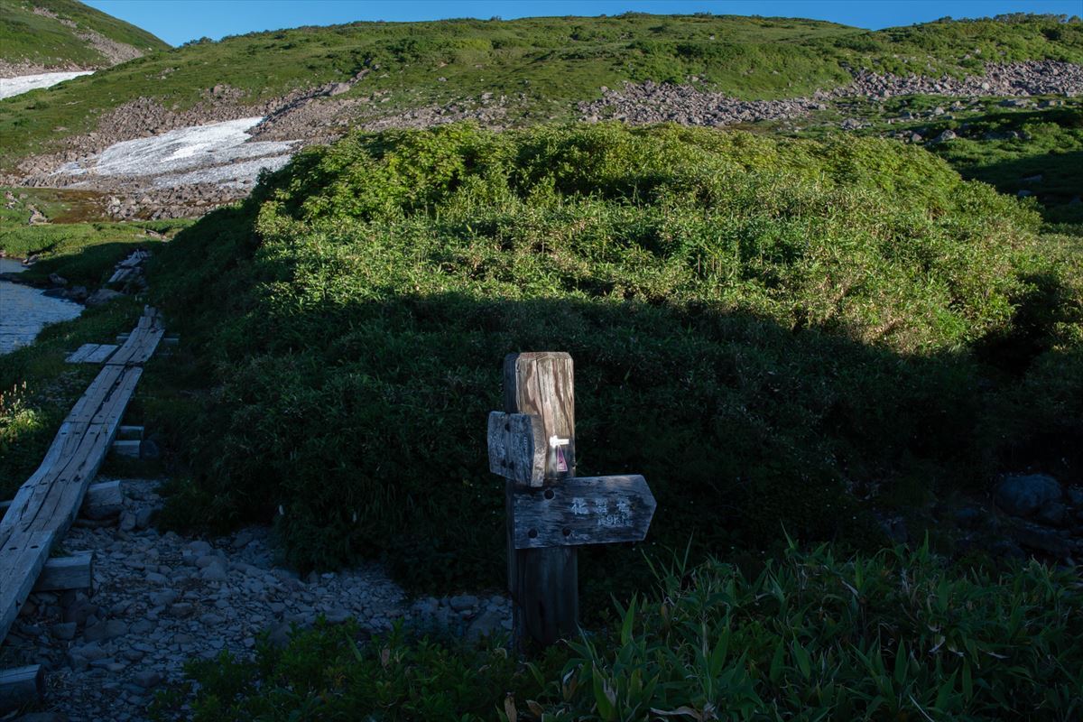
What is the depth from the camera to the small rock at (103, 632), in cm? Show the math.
Edge pixels: (84, 634), (128, 627)
Actual span across the view ≈ 24.6 cm
Apparent span = √((128 - 84)² + (634 - 627)²) = 45 px
Focal length ≈ 870 px
Depth = focal length × actual span / apparent span = 870 × 24.6 / 45 = 475.6 cm
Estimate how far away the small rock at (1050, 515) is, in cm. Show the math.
Edge pixels: (1033, 517), (1068, 517)
Actual span across the view ≈ 24.4 cm
Apparent span = 1068 - 1033 = 35 px
Depth = focal length × actual span / apparent span = 870 × 24.4 / 35 = 606.5 cm
